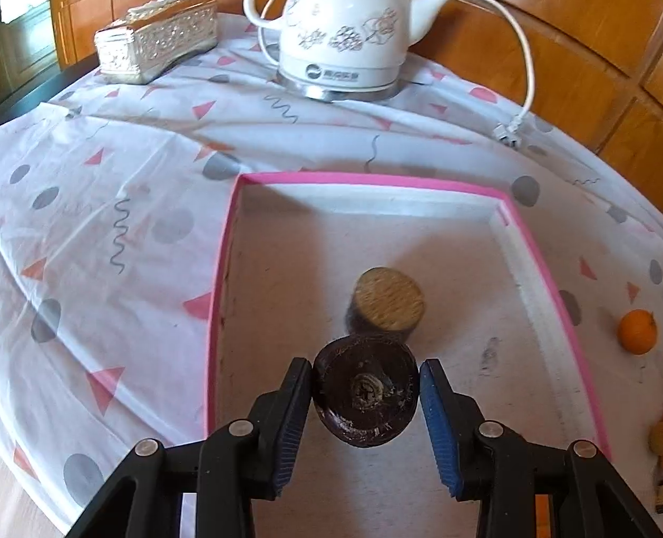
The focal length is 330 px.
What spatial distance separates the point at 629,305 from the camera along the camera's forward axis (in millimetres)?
212

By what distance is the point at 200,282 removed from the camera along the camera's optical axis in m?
0.176

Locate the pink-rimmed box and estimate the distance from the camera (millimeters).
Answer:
(220, 284), 144 millimeters

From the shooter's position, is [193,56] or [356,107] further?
[193,56]

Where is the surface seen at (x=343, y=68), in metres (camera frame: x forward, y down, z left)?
(0.289, -0.208, -0.008)

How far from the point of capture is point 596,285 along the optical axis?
0.703 ft

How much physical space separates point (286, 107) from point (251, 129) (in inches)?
1.91

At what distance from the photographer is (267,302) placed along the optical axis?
0.168 metres

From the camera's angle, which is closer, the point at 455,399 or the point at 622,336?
the point at 455,399

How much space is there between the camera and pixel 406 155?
0.250m

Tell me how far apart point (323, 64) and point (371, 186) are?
18.5 cm

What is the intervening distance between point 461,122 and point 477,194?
0.173 m

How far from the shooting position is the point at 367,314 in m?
0.141

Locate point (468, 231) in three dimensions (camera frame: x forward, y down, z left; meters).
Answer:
(0.216, -0.027, -0.097)

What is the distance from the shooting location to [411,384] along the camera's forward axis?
0.368 ft

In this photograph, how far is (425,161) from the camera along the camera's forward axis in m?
0.250

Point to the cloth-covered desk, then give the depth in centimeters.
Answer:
(104, 189), 21.4 centimeters

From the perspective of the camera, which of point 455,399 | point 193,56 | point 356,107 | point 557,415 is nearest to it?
point 455,399

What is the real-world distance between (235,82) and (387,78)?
0.177 metres
